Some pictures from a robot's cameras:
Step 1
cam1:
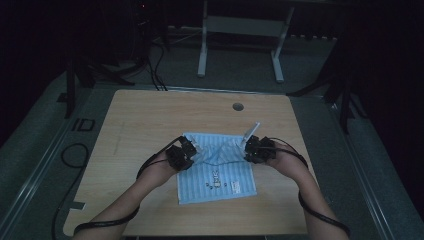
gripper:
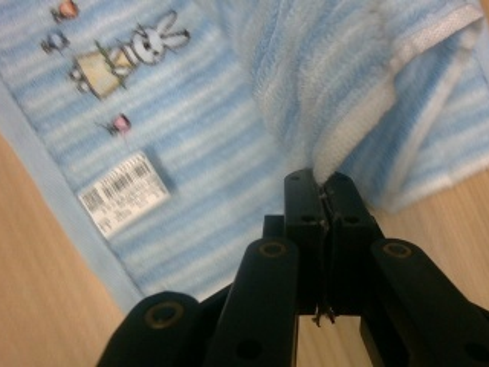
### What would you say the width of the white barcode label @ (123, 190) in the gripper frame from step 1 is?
2.6 centimetres

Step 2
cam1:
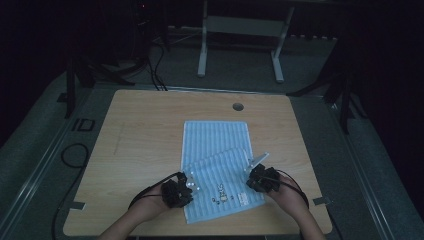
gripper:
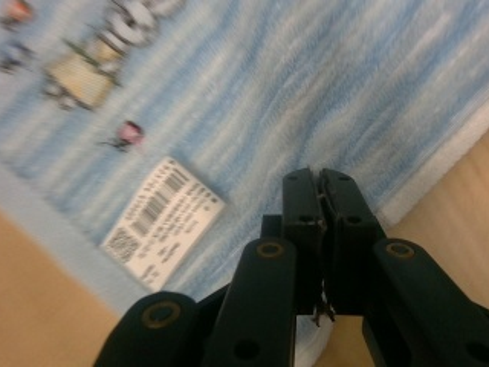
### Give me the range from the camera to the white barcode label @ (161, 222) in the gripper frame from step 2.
10.8 centimetres

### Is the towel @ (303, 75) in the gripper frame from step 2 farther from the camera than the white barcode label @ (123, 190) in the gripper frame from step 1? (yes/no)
no

